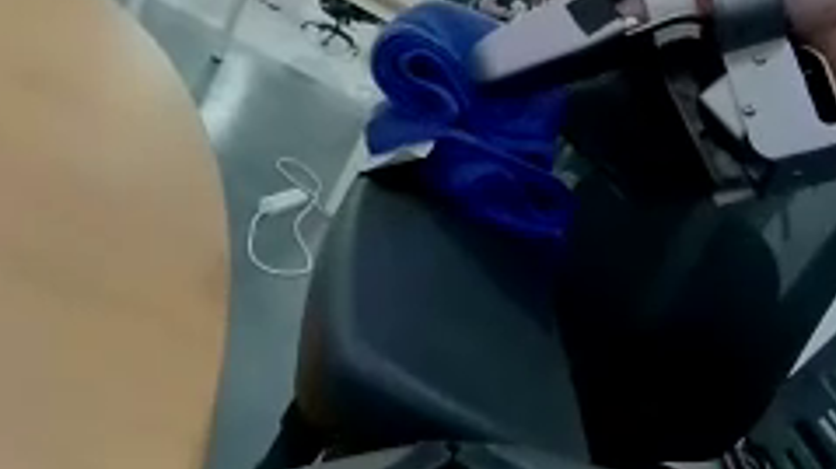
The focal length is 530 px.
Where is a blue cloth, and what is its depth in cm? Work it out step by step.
Location: (491, 155)
Edges: (372, 45), (549, 164)
Span in pixels = √((549 − 372)² + (164 − 45)²) = 213 px
Actual span ≈ 9.6 cm
Depth = focal length × actual span ÷ span in pixels = 530 × 9.6 ÷ 213 = 23.9 cm
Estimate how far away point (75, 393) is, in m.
0.137
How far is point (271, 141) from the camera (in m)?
2.165
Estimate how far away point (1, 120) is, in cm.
21.5
